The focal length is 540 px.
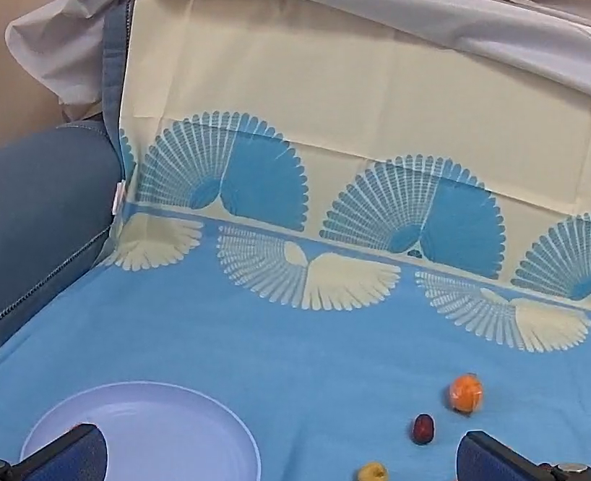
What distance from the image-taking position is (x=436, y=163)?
2.477 feet

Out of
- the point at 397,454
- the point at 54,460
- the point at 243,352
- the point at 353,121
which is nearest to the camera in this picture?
the point at 54,460

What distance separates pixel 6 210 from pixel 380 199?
505mm

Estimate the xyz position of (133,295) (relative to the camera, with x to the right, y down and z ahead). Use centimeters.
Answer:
(-20.7, 6.8, 66.7)

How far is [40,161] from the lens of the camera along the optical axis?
667mm

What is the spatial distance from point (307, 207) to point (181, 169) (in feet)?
0.644

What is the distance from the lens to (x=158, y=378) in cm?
52.6

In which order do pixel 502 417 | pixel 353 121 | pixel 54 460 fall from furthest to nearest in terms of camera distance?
pixel 353 121
pixel 502 417
pixel 54 460

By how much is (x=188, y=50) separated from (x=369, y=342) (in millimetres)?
500

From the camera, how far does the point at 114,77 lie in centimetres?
80.4

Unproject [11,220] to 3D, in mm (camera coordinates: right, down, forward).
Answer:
(-321, -29, 556)

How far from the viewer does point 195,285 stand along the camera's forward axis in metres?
0.708

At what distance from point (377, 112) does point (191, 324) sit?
0.392 metres

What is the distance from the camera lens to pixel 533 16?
68.1 cm

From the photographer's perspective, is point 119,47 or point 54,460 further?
point 119,47

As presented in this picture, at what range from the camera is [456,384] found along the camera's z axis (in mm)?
532

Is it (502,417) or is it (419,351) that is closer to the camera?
(502,417)

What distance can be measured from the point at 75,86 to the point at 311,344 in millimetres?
587

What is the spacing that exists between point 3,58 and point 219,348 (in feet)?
2.877

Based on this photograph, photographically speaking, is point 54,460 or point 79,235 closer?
point 54,460

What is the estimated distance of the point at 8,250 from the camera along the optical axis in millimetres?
537

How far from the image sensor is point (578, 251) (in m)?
0.742

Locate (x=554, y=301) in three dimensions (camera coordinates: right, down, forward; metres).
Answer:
(0.396, 0.084, 0.755)
